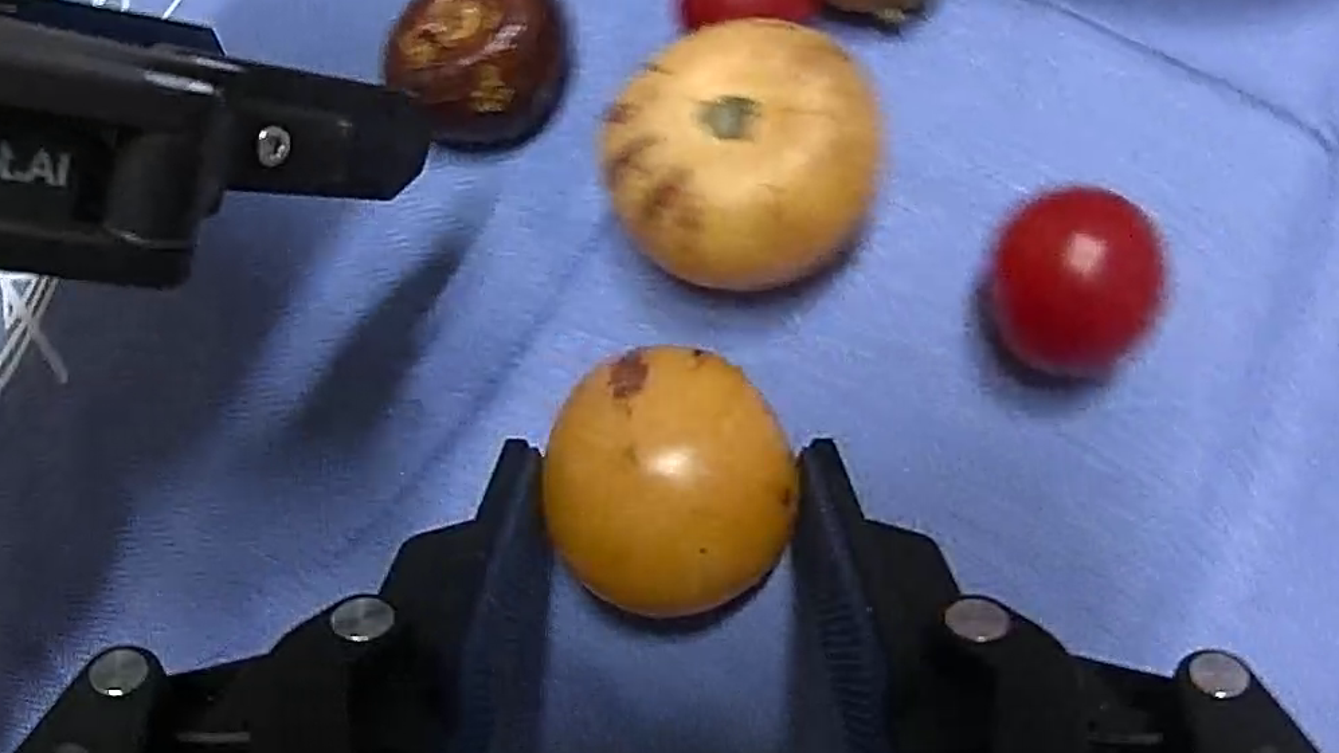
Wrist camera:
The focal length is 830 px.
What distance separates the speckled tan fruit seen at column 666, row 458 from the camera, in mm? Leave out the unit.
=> 107
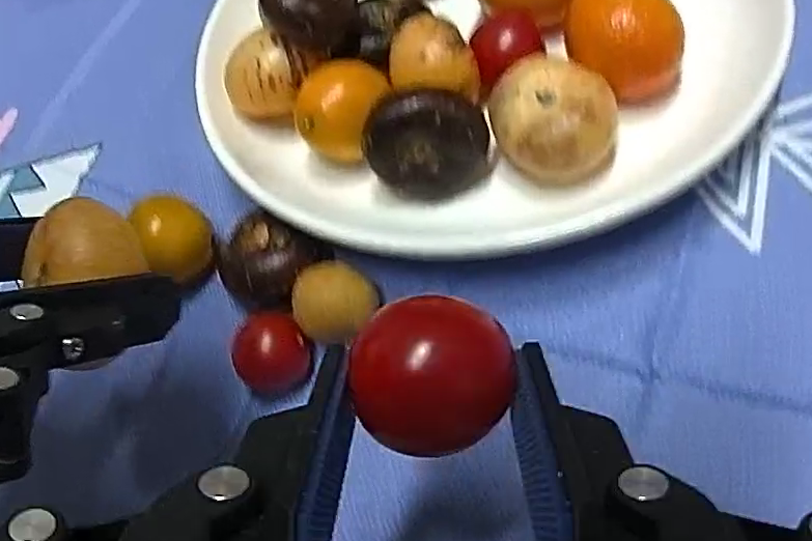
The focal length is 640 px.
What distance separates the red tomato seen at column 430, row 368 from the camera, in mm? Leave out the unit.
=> 103
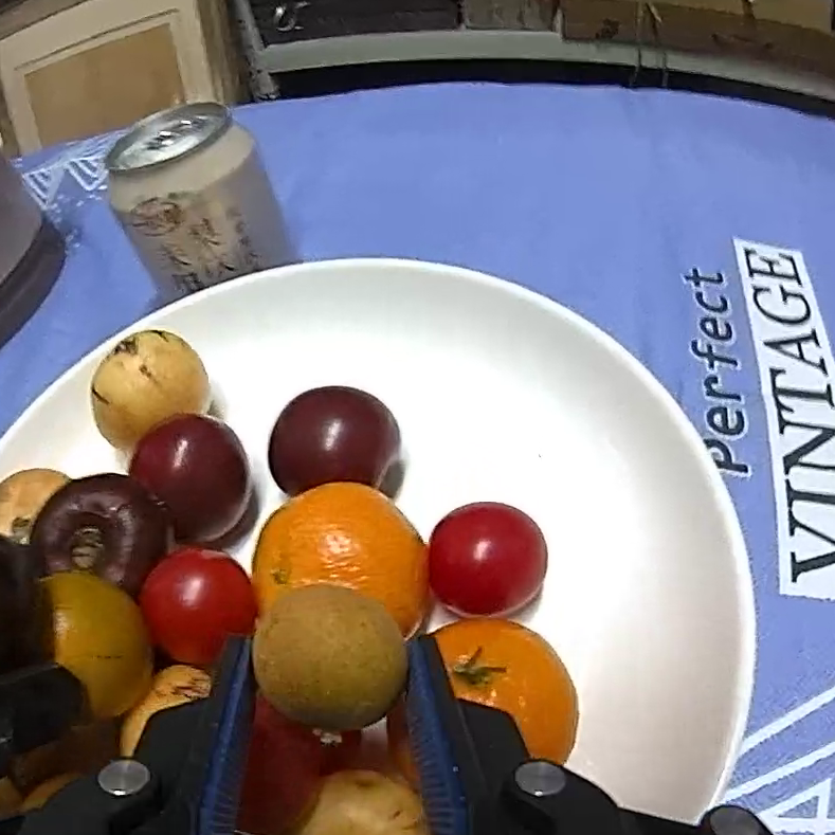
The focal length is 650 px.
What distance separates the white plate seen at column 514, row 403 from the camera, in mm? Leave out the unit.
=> 205
